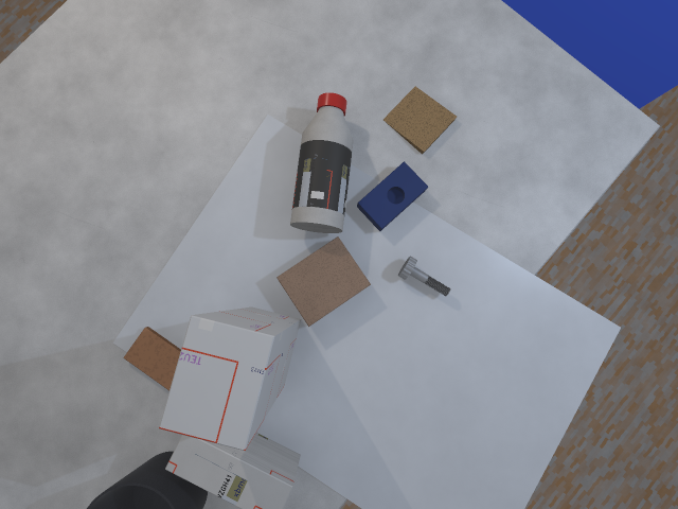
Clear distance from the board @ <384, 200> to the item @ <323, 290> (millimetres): 39
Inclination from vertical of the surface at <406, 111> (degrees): 82
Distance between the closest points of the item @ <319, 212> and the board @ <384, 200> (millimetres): 13
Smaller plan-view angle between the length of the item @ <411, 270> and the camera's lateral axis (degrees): 32
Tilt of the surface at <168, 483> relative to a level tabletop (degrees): 86
